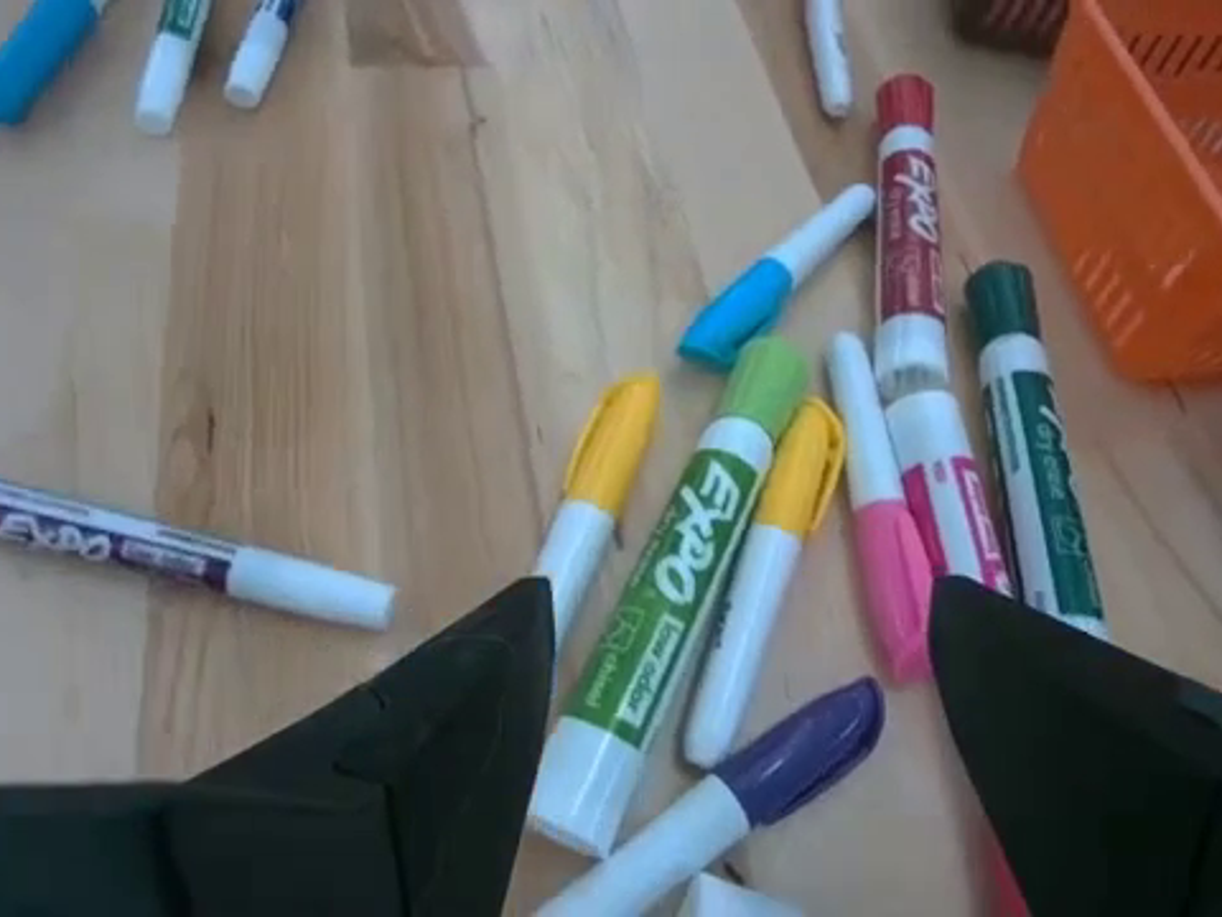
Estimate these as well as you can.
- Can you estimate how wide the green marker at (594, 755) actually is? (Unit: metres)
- 0.017 metres.
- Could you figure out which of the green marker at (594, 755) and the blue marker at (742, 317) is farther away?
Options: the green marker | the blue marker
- the blue marker
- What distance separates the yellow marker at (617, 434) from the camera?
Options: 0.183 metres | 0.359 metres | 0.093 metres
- 0.183 metres
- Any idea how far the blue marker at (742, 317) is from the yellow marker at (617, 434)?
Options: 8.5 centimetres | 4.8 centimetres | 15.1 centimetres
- 4.8 centimetres
